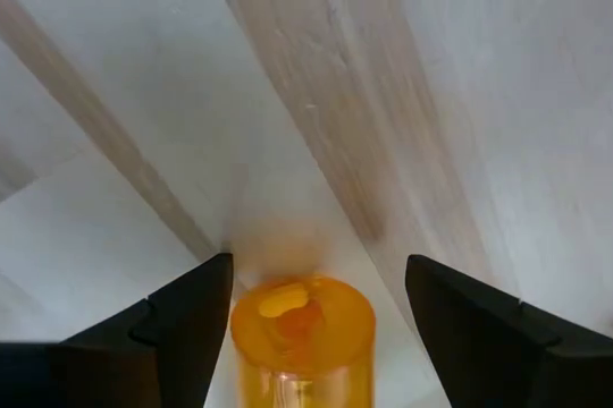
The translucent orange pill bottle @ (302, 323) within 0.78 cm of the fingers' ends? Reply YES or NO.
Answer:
NO
